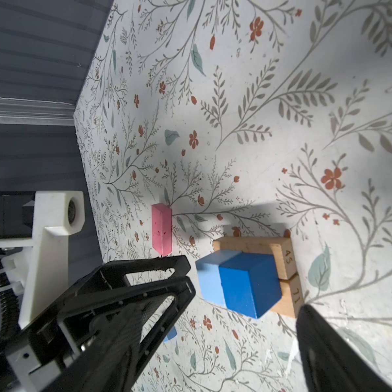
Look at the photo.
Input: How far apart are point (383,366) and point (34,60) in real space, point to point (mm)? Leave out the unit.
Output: 684
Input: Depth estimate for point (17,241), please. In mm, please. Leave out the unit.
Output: 165
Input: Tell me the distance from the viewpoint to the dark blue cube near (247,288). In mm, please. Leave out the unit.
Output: 141
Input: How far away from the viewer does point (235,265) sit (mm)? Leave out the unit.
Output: 153
